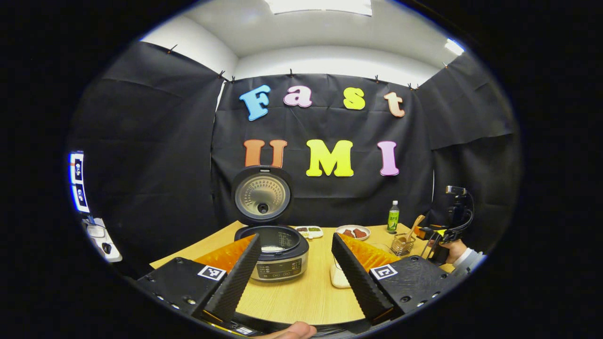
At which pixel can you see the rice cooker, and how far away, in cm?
(275, 256), 30.4 cm

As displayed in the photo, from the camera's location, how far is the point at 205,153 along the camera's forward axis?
2.960ft

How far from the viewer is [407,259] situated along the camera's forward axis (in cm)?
6.6

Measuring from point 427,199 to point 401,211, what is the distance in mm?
274

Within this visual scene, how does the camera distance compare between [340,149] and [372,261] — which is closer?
[372,261]

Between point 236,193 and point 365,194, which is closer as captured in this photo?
point 236,193

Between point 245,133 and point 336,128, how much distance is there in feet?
2.244

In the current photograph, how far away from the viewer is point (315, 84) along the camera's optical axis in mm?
1041

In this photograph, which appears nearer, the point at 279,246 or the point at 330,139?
the point at 279,246

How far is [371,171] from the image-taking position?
1015 millimetres

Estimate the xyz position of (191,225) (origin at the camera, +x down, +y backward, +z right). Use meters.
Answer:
(0.404, -0.737, -0.748)

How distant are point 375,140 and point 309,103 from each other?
23.33 inches

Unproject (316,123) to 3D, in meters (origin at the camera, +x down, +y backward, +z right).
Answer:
(-0.410, -1.055, 0.106)

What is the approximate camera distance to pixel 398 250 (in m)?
0.414

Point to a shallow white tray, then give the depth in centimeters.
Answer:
(338,278), 33.1 centimeters

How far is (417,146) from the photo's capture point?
937mm

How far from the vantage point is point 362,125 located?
1.045 metres

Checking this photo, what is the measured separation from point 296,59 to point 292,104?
0.747 meters

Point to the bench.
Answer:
(301, 301)

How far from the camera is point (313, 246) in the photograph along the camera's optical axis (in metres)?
0.608
